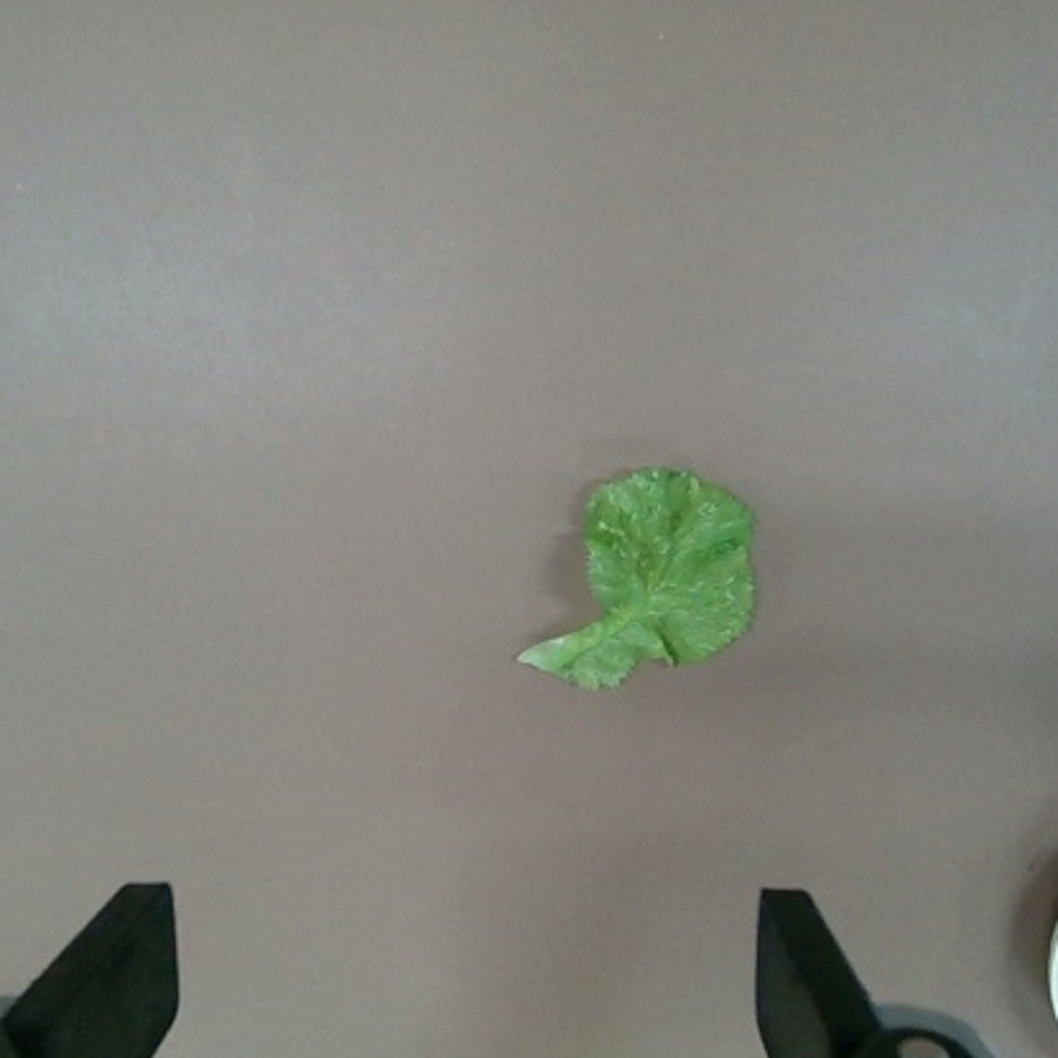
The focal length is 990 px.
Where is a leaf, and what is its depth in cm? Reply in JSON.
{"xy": [664, 534], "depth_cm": 62.5}
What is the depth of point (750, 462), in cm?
63.0
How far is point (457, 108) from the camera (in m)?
0.586
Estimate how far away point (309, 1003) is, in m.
0.689
